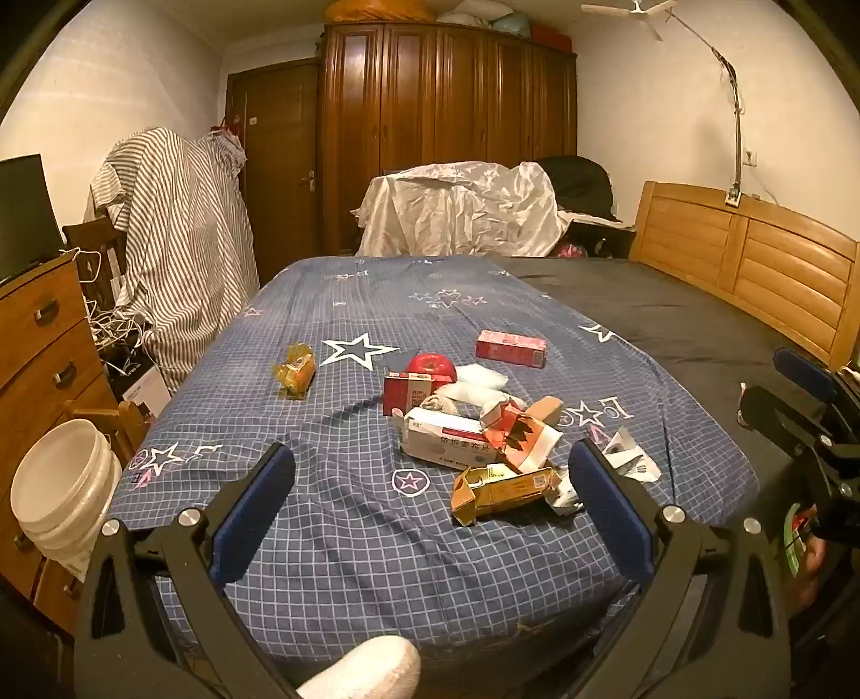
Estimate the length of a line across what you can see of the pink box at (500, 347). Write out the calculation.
Physical size ≈ 12.6 cm
Endpoints: (475, 343), (545, 354)
Apparent size = √((545 − 475)² + (354 − 343)²) = 71 px
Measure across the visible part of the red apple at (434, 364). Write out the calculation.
Physical size ≈ 6.5 cm
Endpoints: (411, 360), (455, 369)
Apparent size = √((455 − 411)² + (369 − 360)²) = 45 px
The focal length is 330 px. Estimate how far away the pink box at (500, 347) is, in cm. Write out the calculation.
Depth = focal length × physical size ÷ apparent size = 330 × 12.6 ÷ 71 = 58.6 cm
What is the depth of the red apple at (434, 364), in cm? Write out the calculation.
Depth = focal length × physical size ÷ apparent size = 330 × 6.5 ÷ 45 = 47.7 cm
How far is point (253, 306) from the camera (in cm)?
76.9
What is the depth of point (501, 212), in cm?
157.7
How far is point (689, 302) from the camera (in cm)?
95.0
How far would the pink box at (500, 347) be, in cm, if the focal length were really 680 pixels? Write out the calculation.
Depth = focal length × physical size ÷ apparent size = 680 × 12.6 ÷ 71 = 120.7 cm
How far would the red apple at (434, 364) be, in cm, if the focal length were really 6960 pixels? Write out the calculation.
Depth = focal length × physical size ÷ apparent size = 6960 × 6.5 ÷ 45 = 1005.3 cm
